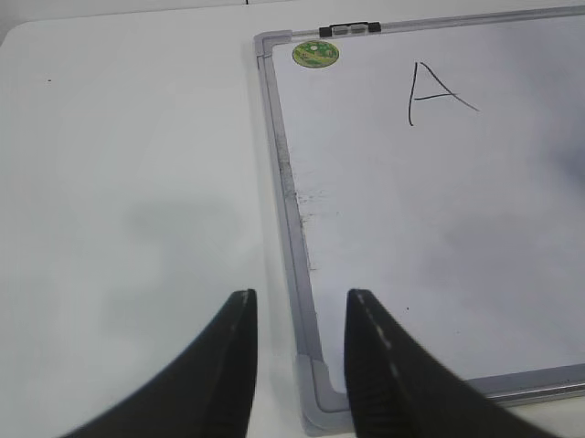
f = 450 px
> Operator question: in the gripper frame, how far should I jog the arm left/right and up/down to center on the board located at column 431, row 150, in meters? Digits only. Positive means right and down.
+0.127, +0.030
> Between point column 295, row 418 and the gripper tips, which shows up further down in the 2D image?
point column 295, row 418
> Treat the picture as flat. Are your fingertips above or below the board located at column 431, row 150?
below
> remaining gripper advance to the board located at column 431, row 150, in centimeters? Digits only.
31.9
